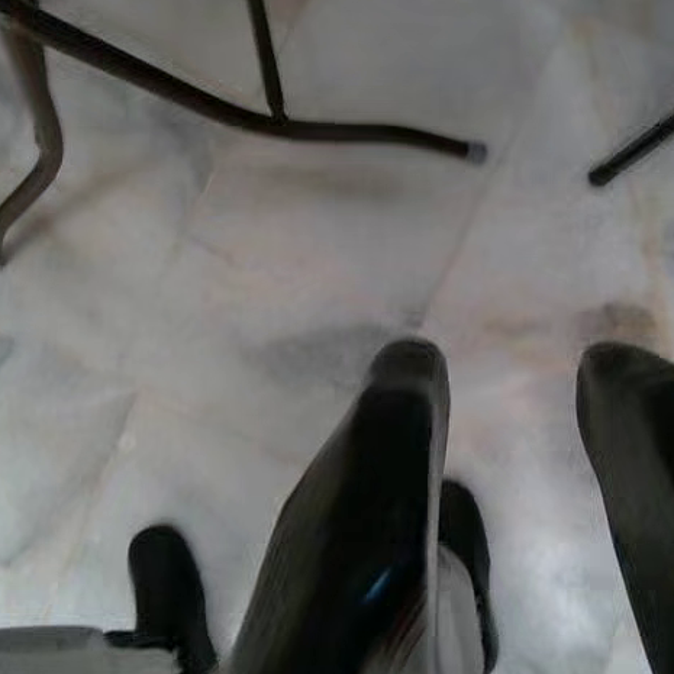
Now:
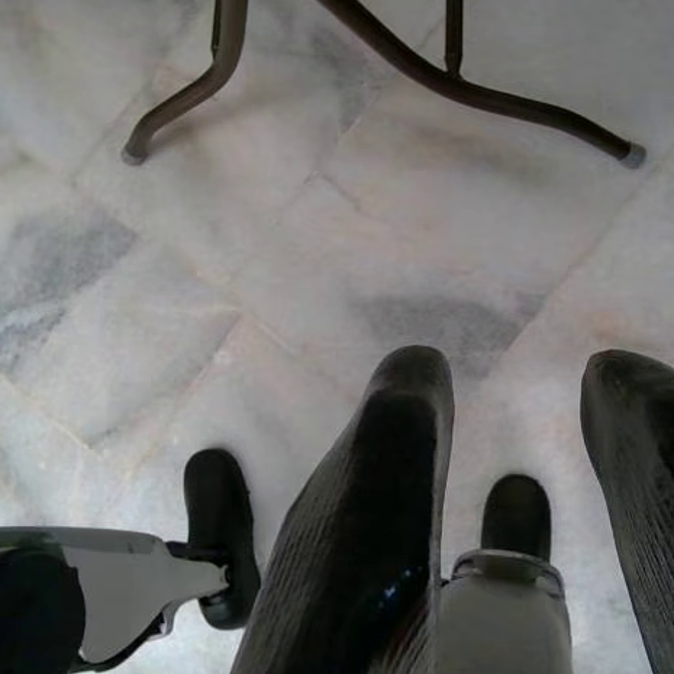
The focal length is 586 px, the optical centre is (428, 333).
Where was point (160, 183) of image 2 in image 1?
[26, 283]
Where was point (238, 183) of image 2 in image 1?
[106, 265]
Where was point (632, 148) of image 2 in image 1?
[471, 146]
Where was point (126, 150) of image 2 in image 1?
out of view
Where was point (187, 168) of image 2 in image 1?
[52, 263]
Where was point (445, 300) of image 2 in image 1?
[334, 330]
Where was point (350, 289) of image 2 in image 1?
[239, 342]
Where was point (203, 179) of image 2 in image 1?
[70, 269]
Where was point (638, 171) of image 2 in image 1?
[484, 166]
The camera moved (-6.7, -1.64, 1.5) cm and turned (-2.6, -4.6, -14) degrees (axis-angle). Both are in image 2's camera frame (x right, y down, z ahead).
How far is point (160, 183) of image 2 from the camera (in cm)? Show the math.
In image 1: (26, 283)
Lens distortion: small
Without the rotation = (26, 283) rotated by (2.6, 4.6, 14) degrees = (114, 173)
Parallax in x = 114 - 160 = -46 px
Pixels from centre = 114 - 428 = -314 px
Depth = (focal length × move right - pixels from centre × move ahead) / parallax = (586 × (-6.7) - (-314) × 1.5) / (-46) = (-3926.2 - (-471)) / (-46) = -3455.2 / (-46) = 75.1 cm
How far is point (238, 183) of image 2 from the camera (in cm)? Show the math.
In image 1: (106, 265)
Lens distortion: small
Without the rotation = (106, 265) rotated by (2.6, 4.6, 14) degrees = (190, 173)
Parallax in x = 190 - 238 = -48 px
Pixels from centre = 190 - 428 = -238 px
Depth = (focal length × move right - pixels from centre × move ahead) / parallax = (586 × (-6.7) - (-238) × 1.5) / (-48) = (-3926.2 - (-357)) / (-48) = -3569.2 / (-48) = 74.4 cm
